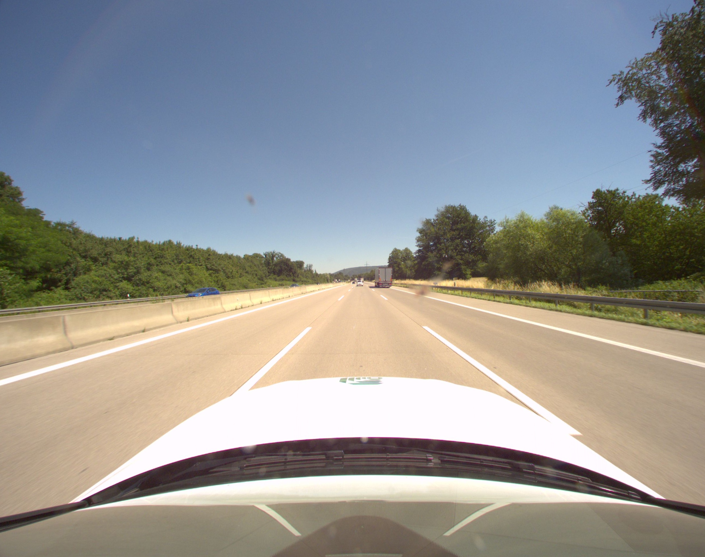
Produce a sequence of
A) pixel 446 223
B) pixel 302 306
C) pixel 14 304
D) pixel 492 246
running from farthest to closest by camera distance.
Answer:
pixel 446 223
pixel 492 246
pixel 14 304
pixel 302 306

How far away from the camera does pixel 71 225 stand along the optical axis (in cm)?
4956

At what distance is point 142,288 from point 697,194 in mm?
59147

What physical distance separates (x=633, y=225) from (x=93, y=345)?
5007 centimetres

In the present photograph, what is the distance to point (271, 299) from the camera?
20287 mm

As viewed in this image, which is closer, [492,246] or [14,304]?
[14,304]

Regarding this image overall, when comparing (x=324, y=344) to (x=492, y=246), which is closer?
(x=324, y=344)

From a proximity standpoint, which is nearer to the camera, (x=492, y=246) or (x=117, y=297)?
(x=117, y=297)

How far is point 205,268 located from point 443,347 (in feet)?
209

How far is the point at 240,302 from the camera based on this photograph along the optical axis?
15.4 m

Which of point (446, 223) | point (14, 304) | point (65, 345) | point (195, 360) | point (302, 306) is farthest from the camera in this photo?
point (446, 223)

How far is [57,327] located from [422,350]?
8.32 meters

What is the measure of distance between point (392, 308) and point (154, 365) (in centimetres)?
1050

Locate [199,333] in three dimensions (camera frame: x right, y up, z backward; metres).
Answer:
(-4.78, -1.68, -8.00)

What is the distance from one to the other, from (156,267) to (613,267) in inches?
2264

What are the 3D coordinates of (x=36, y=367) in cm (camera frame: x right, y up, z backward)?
(-587, -164, -483)

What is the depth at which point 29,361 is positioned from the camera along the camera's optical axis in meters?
5.29

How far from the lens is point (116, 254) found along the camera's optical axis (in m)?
41.0

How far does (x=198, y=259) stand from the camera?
2233 inches

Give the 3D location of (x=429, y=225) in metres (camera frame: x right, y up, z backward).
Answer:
(18.91, 13.29, -69.22)

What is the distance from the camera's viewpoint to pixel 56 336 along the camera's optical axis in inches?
239

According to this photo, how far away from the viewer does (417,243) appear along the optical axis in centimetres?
6738

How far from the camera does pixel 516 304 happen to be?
1510 centimetres
